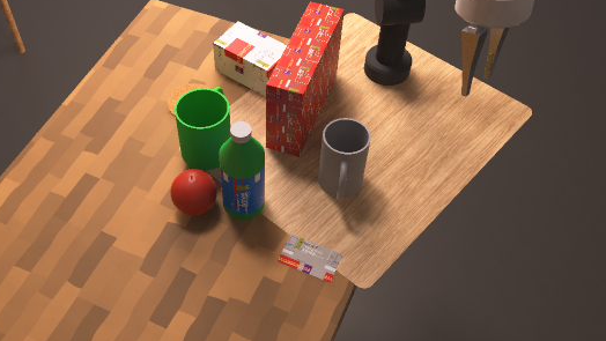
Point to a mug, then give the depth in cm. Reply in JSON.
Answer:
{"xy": [340, 162], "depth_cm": 105.1}

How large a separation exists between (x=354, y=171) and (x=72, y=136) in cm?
49.9

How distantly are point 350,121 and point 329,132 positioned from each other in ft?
0.122

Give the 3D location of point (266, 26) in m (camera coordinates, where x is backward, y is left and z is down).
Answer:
(-2.791, 0.149, -0.586)

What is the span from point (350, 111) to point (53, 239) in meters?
0.556

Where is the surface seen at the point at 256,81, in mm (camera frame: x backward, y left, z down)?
(-1238, 85, -161)

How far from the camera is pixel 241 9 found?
9.345ft

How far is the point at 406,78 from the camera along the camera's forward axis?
1.284 metres

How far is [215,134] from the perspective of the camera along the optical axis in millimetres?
1083

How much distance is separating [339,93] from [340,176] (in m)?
0.274

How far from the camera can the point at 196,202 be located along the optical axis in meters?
1.042

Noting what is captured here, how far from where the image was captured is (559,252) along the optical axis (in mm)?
2197

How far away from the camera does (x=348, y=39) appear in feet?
4.444

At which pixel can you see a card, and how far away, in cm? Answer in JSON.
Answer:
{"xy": [310, 258], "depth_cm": 105.0}

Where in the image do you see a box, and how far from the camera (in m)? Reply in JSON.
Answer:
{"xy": [303, 79], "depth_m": 1.069}

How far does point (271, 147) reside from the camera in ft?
3.851

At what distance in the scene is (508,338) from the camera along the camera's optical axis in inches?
79.23
